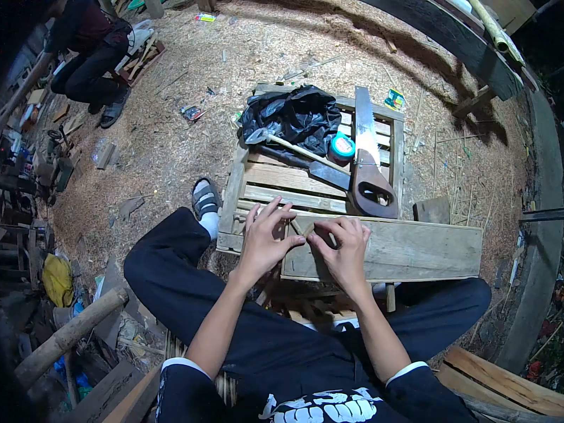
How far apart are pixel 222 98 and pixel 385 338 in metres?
1.056

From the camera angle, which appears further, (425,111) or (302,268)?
(425,111)

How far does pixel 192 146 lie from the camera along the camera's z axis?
0.878 m

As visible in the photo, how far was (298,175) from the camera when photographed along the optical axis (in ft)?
1.556

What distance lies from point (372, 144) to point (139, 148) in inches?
40.66

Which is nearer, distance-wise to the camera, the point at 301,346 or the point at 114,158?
the point at 301,346

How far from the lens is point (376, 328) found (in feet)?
1.049

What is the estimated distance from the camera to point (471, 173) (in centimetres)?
86.9

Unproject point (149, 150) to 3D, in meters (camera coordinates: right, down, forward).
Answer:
(-0.650, -0.293, 0.883)

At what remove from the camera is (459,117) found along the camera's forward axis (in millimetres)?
861

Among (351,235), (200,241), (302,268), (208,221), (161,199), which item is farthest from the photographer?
(161,199)

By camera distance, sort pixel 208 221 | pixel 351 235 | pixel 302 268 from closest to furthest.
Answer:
pixel 351 235, pixel 302 268, pixel 208 221

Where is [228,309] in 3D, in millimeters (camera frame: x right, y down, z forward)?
(-93, 163, 334)

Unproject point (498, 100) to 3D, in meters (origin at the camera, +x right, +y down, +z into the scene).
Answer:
(1.761, -0.985, 0.924)

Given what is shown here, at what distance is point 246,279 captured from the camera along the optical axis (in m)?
0.354

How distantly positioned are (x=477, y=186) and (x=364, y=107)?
0.989 metres

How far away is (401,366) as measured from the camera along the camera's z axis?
0.287 metres

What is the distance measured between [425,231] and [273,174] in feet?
1.174

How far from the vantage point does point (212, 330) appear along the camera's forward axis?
1.029 ft

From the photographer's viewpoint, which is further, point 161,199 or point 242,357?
point 161,199

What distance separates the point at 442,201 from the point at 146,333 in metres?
1.511

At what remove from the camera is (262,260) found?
362 millimetres

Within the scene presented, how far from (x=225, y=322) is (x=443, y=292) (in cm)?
55.2
